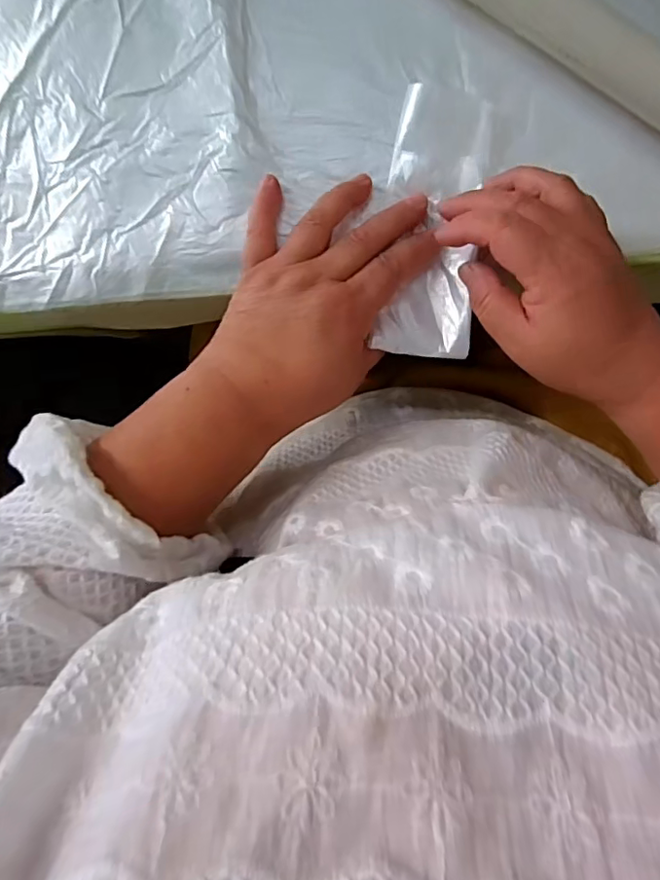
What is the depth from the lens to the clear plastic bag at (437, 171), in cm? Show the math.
Edges: (445, 86), (416, 356)
True size across the line of sight ≈ 17.4 cm
Size in pixels = √((445 - 416)² + (356 - 86)²) = 272 px
Focal length ≈ 550 px
Distance from the camera = focal length · true size / size in pixels = 550 · 17.4 / 272 = 35.2 cm
